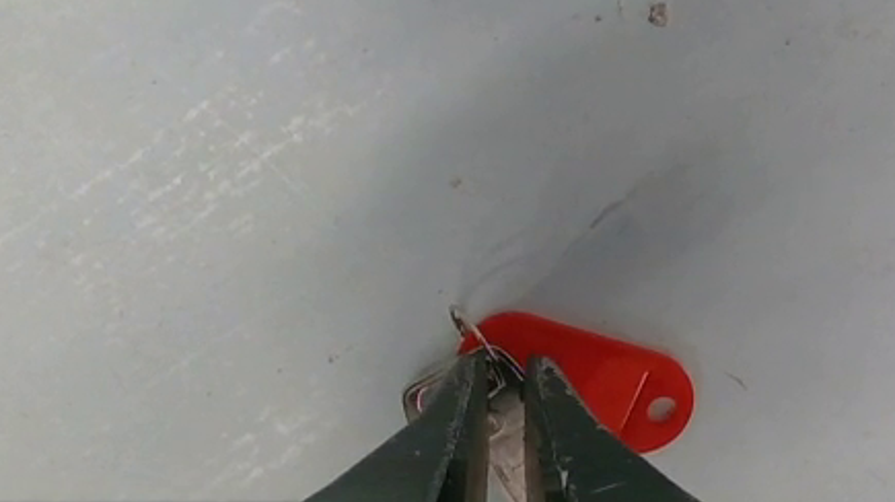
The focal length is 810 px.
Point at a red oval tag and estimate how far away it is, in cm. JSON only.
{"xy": [601, 373], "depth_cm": 15.8}
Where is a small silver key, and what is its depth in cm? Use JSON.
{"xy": [507, 445], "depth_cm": 16.2}
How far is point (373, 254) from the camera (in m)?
0.15
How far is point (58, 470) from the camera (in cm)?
15.4
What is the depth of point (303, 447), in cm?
15.9
